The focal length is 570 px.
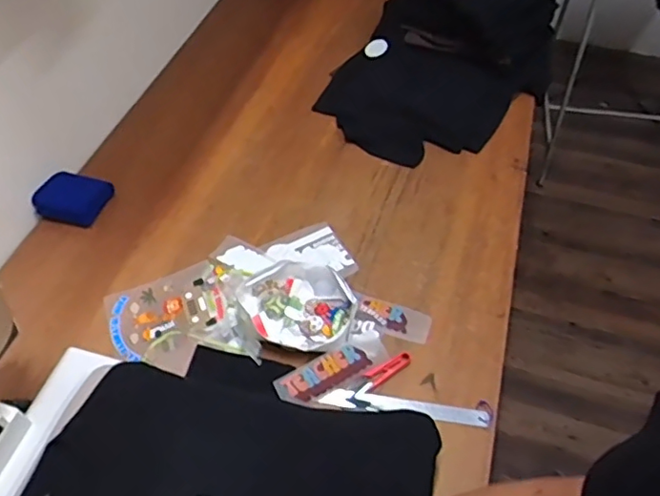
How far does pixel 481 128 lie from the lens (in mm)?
1279

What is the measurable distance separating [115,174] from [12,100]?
24.6 cm

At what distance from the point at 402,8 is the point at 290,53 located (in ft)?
1.063

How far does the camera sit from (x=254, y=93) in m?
1.412

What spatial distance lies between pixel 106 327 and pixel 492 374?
25.45 inches

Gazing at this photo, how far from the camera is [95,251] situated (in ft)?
3.556

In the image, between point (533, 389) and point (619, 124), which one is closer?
point (533, 389)

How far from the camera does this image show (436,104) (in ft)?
4.306

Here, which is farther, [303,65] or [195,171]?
[303,65]

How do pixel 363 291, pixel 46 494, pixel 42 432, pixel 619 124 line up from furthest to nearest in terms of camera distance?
pixel 619 124, pixel 363 291, pixel 42 432, pixel 46 494

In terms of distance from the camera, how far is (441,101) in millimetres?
1303

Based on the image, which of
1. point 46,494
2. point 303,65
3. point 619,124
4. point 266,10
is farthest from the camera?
point 619,124

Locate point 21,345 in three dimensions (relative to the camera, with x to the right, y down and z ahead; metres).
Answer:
(-0.508, 0.161, 0.946)

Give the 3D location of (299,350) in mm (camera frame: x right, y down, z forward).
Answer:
(-49, 163, 911)

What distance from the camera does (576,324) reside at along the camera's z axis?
77.13 inches

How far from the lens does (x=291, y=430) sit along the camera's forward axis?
0.772 metres

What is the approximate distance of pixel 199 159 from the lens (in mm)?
1263

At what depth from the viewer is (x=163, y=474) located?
72.8 cm

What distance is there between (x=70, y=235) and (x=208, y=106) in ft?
1.536

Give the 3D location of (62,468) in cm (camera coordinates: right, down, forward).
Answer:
(-33.4, 27.5, 71.6)

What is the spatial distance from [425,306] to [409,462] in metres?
0.321

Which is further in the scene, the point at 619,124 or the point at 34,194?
the point at 619,124

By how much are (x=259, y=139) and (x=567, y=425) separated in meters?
1.227
